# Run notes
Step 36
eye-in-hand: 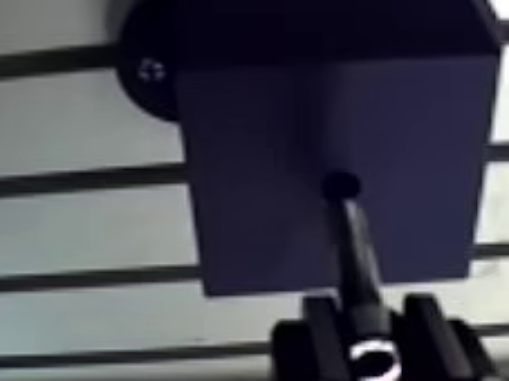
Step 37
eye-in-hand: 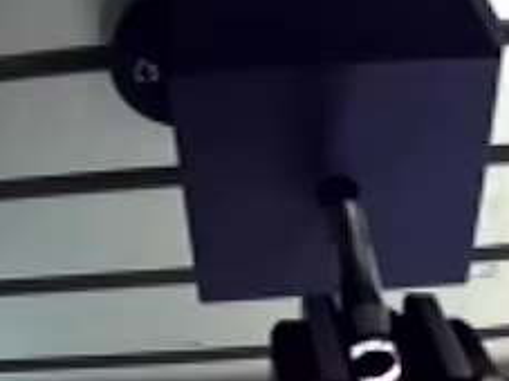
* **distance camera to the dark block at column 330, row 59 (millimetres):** 187
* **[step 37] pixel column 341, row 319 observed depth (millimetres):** 168
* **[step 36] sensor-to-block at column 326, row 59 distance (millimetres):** 190
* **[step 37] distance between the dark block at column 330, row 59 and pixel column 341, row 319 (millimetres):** 57
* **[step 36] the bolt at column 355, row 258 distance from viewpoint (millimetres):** 186
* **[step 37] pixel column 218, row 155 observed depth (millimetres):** 199
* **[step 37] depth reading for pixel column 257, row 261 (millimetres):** 222
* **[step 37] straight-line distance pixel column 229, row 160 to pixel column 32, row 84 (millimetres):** 98
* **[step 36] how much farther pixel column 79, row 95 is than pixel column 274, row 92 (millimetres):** 82
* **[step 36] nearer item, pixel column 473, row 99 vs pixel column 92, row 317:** pixel column 473, row 99
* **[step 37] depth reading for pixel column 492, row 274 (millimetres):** 335
